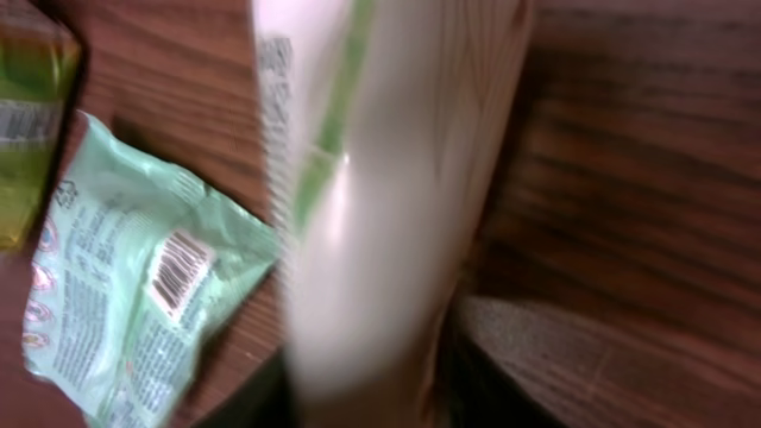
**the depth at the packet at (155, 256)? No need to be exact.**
Around 12 centimeters.

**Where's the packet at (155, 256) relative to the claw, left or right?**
Looks like left.

